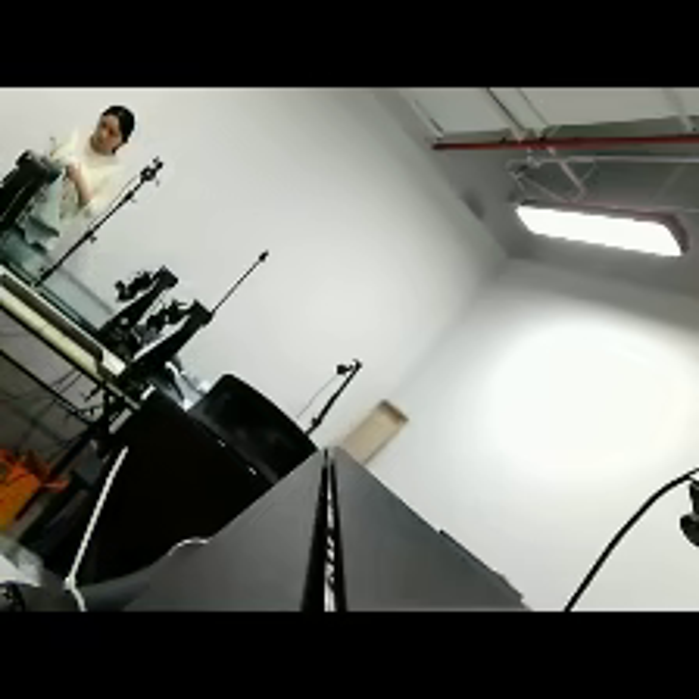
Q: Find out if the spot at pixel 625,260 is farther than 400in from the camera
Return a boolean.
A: False
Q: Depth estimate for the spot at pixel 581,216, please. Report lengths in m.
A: 3.918m.
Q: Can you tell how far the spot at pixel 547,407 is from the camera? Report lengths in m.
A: 4.358m.
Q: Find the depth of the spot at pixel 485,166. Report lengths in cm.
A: 529.7cm.
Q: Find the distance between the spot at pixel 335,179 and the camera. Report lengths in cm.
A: 470.2cm.
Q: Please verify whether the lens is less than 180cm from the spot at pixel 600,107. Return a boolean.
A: False
